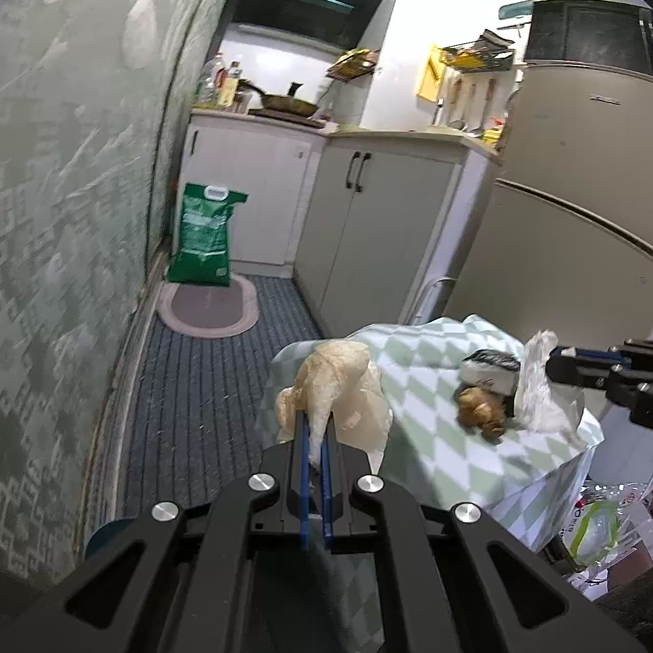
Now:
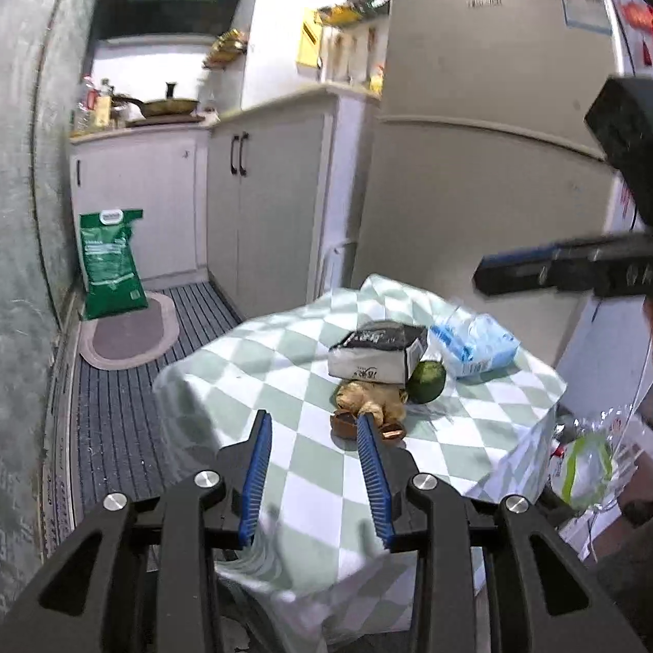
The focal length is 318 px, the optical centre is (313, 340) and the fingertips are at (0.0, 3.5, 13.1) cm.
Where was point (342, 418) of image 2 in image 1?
[465, 411]
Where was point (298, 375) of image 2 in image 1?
[430, 374]
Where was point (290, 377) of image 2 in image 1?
[425, 374]
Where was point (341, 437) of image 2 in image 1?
[462, 424]
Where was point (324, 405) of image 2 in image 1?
[449, 400]
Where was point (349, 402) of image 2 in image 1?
[471, 401]
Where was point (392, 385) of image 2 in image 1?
[500, 396]
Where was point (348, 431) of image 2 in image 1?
[468, 420]
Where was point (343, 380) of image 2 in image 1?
[464, 385]
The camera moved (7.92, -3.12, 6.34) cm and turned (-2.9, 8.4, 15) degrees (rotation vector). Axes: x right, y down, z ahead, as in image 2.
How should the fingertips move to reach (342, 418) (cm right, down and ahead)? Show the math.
Match in image 1: (465, 411)
Lens distortion: too large to triangulate
Estimated depth ~ 18.2 cm
Right of the camera = (x - centre x) * depth / focal length = (342 - 313) * 18.2 / 318 = 1.7 cm
Down from the camera = (y - centre y) * depth / focal length = (418 - 340) * 18.2 / 318 = 4.5 cm
From the fingertips = (right, down, depth) - fingertips = (1.7, 4.5, 18.2) - (0.0, 3.5, 13.1) = (1.7, 1.0, 5.1) cm
Between the fingers? no
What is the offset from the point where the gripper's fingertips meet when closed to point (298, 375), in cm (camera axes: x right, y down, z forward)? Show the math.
Match in image 1: (430, 374)
Lens distortion: too large to triangulate
Estimated depth ~ 22.8 cm
Right of the camera = (x - centre x) * depth / focal length = (298 - 313) * 22.8 / 318 = -1.1 cm
Down from the camera = (y - centre y) * depth / focal length = (375 - 340) * 22.8 / 318 = 2.5 cm
From the fingertips = (right, down, depth) - fingertips = (-1.1, 2.5, 22.8) - (0.0, 3.5, 13.1) = (-1.1, -1.0, 9.7) cm
Between the fingers? no
